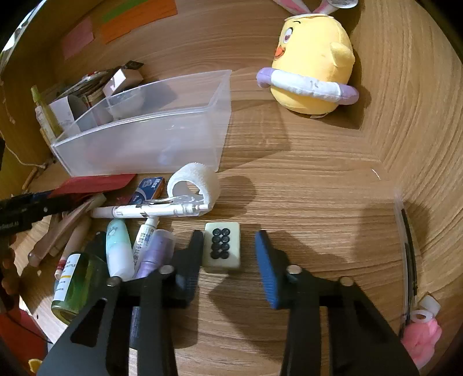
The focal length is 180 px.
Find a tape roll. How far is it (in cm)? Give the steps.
Location: (196, 174)
Edge pixels: (171, 176), (220, 190)
Apparent span = √((220 - 171)² + (190 - 176)²) = 51 px
Real span ≈ 3.8 cm
Distance from the camera = focal length · real span / apparent span = 180 · 3.8 / 51 = 13.4 cm
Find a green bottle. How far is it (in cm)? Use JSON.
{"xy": [86, 270], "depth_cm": 8.5}
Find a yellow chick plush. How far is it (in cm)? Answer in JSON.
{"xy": [304, 50], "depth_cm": 15.7}
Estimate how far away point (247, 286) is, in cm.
10.7
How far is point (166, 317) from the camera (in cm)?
5.1
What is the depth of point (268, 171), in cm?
17.7
